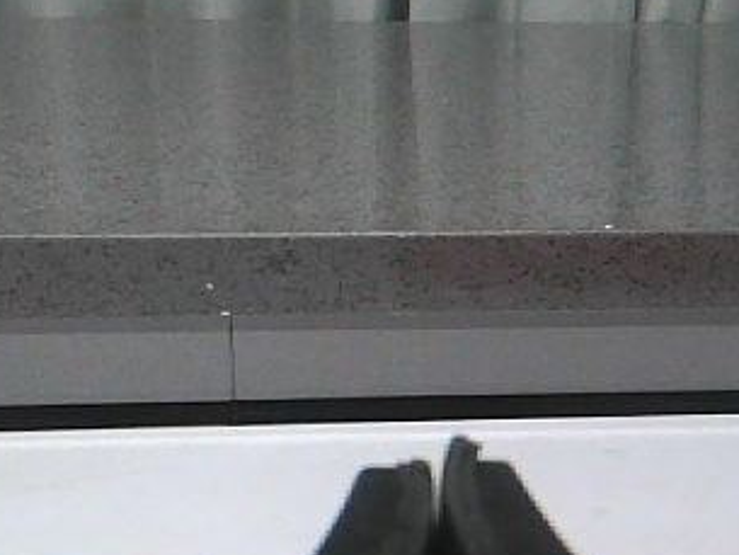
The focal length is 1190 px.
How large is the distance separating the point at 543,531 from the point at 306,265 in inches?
17.49

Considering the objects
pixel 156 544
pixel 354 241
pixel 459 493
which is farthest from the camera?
pixel 354 241

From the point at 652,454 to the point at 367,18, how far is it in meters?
0.616

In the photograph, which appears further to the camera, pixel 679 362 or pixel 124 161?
pixel 124 161

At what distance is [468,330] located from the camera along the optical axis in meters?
0.569

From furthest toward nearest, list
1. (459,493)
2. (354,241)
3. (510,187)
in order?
(510,187), (354,241), (459,493)

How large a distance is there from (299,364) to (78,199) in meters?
0.134

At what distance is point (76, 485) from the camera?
52.5cm

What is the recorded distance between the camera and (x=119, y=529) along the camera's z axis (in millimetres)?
493

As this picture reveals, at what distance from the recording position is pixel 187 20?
107.1cm

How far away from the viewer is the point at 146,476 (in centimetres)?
53.1

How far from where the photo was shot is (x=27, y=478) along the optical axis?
532 millimetres

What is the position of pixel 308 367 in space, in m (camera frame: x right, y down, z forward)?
(-0.029, 0.043, 0.577)

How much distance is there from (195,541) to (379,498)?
0.387 meters

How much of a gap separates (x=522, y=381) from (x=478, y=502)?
480mm

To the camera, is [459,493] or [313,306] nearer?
[459,493]

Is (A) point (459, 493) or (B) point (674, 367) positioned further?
(B) point (674, 367)

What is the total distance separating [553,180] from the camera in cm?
61.5

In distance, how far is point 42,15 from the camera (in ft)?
3.496

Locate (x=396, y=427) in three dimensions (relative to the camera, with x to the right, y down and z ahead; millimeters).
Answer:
(13, 72, 571)

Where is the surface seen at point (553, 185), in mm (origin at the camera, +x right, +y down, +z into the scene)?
(95, -47, 606)

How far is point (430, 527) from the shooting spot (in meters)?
0.110

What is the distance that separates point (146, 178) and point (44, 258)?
3.70 inches
